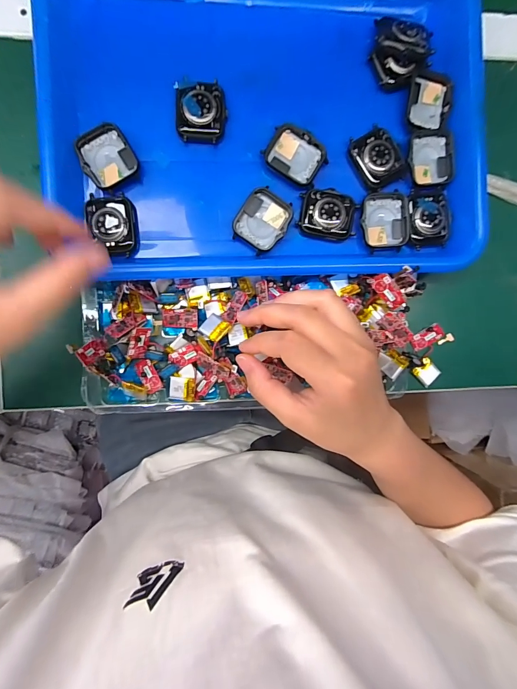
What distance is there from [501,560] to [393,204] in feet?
0.95

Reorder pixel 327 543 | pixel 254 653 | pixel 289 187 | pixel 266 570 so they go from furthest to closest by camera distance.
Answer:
pixel 289 187, pixel 327 543, pixel 266 570, pixel 254 653

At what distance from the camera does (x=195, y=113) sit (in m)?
0.26

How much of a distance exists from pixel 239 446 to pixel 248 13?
0.41 meters

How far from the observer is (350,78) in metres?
0.28

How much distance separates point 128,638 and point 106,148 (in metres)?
0.31

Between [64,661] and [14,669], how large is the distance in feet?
0.07

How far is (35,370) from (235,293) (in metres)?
0.19

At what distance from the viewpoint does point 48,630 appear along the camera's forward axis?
191 mm

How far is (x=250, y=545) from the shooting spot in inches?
9.41

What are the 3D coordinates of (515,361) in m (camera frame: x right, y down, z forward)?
(0.265, 0.018, 0.358)

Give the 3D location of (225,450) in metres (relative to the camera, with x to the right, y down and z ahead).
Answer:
(-0.040, 0.129, 0.419)

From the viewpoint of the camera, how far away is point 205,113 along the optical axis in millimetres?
258

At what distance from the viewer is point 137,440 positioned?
453 mm

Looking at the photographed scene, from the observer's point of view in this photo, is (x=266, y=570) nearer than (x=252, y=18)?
Yes

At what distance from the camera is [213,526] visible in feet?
0.84

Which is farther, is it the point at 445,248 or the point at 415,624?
the point at 445,248

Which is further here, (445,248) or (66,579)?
(445,248)

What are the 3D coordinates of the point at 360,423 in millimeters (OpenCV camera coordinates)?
(67, 52, 229)

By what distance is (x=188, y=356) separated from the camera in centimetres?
27.5

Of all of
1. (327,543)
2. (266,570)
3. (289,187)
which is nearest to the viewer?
(266,570)

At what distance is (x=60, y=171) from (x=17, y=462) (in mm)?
665

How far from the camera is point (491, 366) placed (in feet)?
1.24
